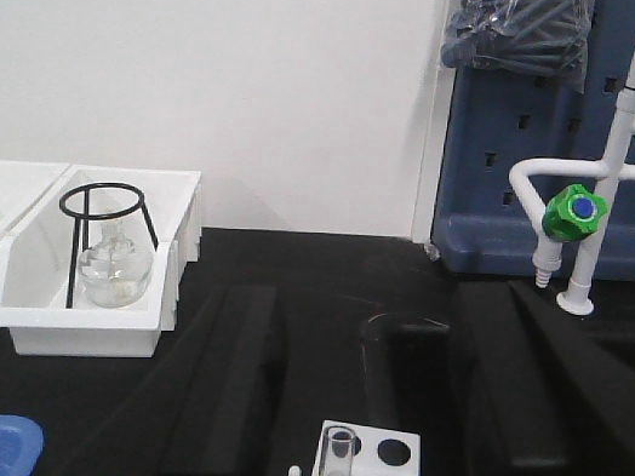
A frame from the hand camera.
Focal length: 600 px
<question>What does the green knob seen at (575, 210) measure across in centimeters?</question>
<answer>Probably around 4.2 centimeters.</answer>
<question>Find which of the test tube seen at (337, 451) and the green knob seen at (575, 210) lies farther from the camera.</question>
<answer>That's the green knob.</answer>
